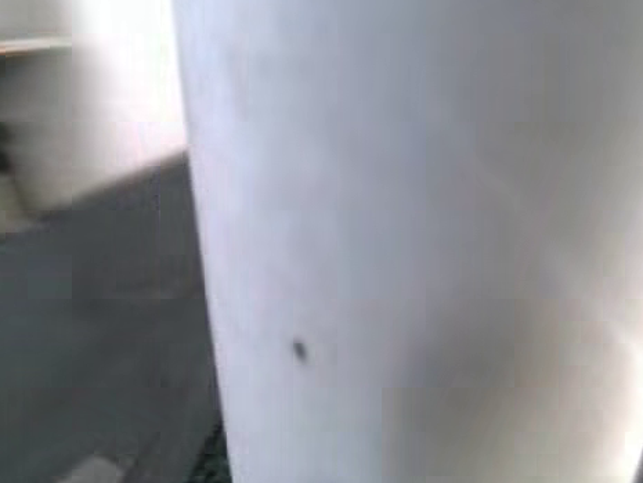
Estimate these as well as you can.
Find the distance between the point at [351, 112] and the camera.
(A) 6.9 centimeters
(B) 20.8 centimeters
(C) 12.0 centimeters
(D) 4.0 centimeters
D
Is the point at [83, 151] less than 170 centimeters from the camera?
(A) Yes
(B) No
A
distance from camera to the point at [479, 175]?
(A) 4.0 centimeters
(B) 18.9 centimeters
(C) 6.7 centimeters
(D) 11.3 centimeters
A
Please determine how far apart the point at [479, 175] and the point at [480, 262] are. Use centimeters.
0.7 centimeters
